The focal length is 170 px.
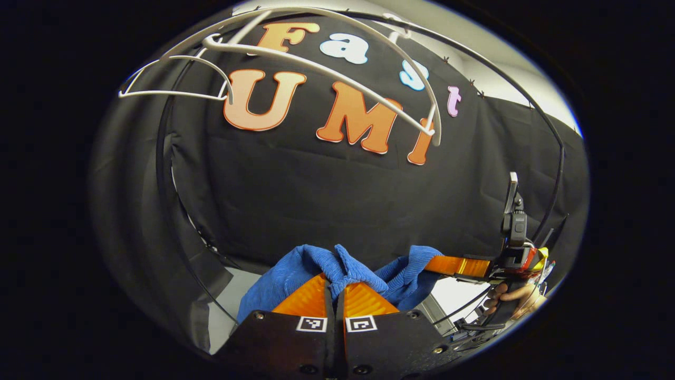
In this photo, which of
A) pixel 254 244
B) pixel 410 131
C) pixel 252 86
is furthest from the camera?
pixel 254 244

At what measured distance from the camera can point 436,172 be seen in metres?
0.805

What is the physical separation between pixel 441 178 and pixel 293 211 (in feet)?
2.697

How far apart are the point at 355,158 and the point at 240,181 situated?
20.79 inches

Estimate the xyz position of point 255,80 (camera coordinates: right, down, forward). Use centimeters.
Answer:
(-31.5, -49.7, 45.6)

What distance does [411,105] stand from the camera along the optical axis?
644 mm

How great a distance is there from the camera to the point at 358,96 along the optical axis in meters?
0.578

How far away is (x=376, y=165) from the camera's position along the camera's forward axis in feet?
2.402

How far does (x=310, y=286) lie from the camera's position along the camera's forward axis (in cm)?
10.6

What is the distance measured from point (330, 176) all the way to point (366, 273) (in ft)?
2.031

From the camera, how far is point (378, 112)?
623 mm

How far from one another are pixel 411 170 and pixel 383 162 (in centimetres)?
17.1

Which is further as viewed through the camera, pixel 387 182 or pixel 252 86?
pixel 387 182

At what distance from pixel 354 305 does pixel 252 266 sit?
1134mm

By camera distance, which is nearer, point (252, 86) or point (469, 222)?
point (252, 86)

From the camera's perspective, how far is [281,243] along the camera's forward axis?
859mm

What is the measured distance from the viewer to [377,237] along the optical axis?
3.058 feet

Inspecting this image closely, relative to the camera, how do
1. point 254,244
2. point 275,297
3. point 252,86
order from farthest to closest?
1. point 254,244
2. point 252,86
3. point 275,297

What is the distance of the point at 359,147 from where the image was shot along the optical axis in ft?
2.236

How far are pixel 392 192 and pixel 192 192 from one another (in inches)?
40.49

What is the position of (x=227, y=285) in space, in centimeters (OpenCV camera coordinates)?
(-76.7, 73.1, 82.2)

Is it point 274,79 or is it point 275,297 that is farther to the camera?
point 274,79

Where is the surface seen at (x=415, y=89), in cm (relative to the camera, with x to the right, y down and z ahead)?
(38.8, -57.6, 60.9)
